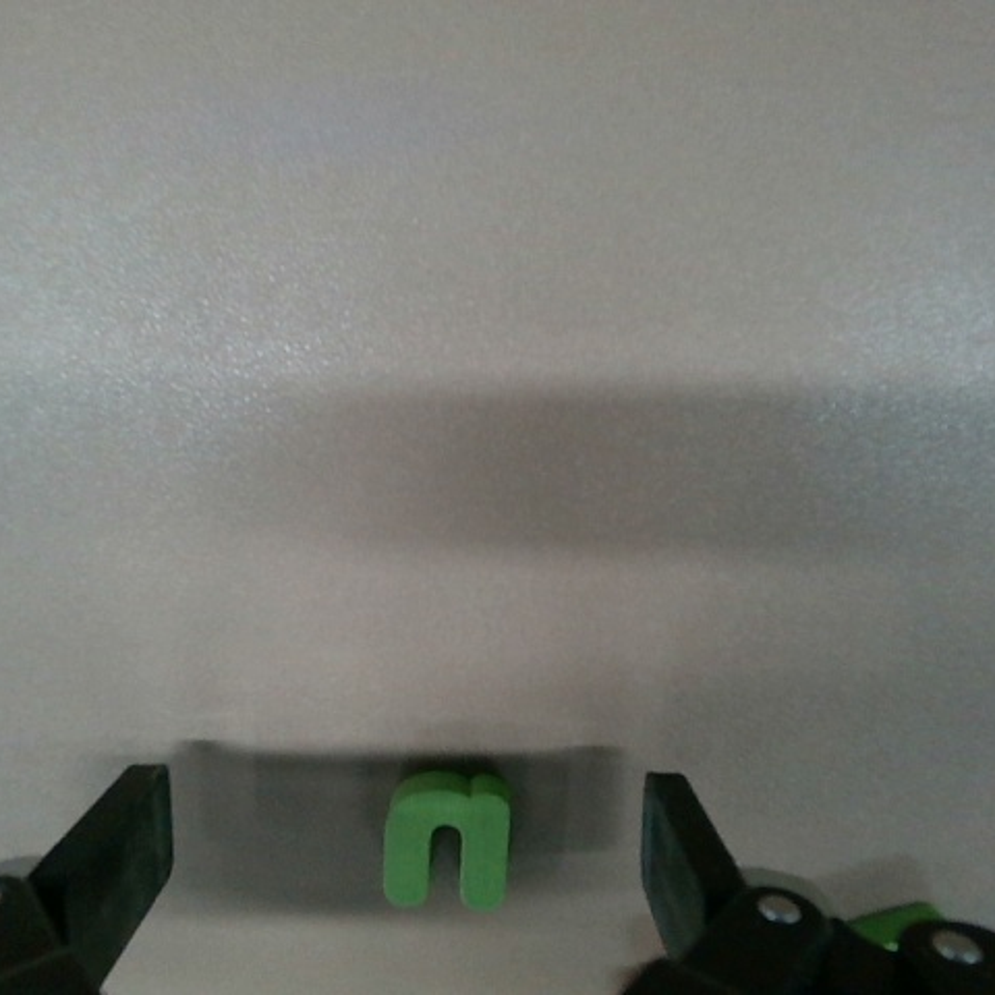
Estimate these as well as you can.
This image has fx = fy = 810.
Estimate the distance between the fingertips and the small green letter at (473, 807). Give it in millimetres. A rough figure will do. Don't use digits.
Twenty millimetres.
